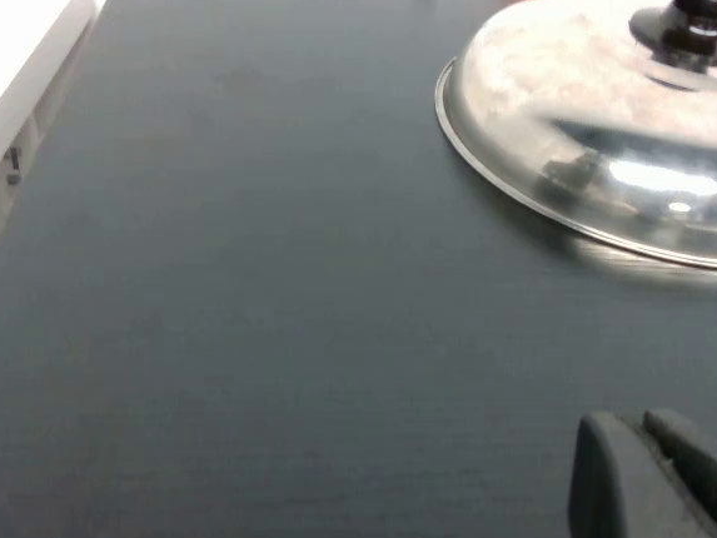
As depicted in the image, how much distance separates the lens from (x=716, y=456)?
9.6 centimetres

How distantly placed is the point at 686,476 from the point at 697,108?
10.74 inches

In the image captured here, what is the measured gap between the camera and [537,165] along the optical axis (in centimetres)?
33.2

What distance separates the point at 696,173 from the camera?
313 mm

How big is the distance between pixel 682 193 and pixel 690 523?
0.26 meters

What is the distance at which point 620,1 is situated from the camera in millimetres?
398

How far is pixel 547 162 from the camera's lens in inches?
12.98

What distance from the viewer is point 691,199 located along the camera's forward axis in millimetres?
313

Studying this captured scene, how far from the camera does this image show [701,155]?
0.31 meters

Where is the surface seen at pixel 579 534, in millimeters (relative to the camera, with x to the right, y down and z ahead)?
(32, 38, 109)

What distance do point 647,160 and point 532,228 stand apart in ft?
0.17

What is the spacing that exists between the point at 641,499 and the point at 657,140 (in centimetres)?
26.2

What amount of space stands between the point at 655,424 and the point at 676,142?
9.46 inches

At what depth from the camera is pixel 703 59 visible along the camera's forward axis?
35.1cm

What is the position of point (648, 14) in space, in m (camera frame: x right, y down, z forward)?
(0.141, -0.124, 0.375)

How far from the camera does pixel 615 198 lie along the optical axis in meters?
0.32

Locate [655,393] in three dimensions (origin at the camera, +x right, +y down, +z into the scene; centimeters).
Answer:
(9.8, 4.1, 25.5)
